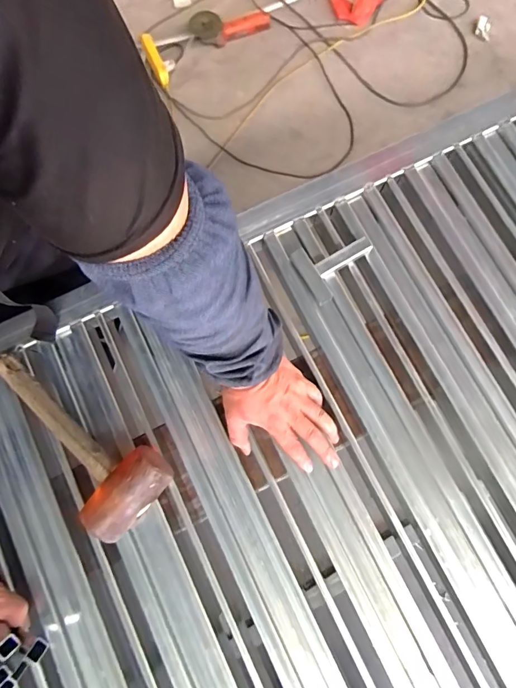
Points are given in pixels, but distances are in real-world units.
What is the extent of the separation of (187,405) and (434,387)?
0.355m

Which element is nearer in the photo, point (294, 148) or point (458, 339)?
point (458, 339)

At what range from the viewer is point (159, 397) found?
0.581 m

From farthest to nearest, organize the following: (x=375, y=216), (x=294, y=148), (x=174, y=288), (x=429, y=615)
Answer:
(x=294, y=148) → (x=375, y=216) → (x=429, y=615) → (x=174, y=288)

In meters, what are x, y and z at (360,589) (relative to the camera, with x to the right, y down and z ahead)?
(0.131, 0.315, 0.535)

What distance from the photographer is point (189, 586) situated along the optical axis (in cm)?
54.4

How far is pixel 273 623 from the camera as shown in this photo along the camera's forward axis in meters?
0.521

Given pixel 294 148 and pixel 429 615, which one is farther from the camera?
pixel 294 148

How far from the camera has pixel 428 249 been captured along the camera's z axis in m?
0.633

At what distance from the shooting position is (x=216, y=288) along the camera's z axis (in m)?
0.323

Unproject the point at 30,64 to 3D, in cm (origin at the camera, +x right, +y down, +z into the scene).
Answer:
(-9.5, -11.6, 17.4)

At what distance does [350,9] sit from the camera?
64.72 inches

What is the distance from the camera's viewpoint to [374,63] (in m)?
1.647

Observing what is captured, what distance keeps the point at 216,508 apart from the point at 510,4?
2.216 meters

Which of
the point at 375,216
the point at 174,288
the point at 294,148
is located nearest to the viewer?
the point at 174,288

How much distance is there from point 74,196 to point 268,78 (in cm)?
170.9

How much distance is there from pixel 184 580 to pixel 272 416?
24.6 centimetres

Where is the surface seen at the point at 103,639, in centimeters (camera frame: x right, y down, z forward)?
(-20.2, 38.7, 54.6)

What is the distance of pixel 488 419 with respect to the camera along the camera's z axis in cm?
57.1

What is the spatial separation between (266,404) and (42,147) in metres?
0.390

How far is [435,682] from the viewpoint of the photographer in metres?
0.513

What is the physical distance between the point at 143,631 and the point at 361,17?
6.756ft

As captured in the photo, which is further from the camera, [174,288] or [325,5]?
[325,5]
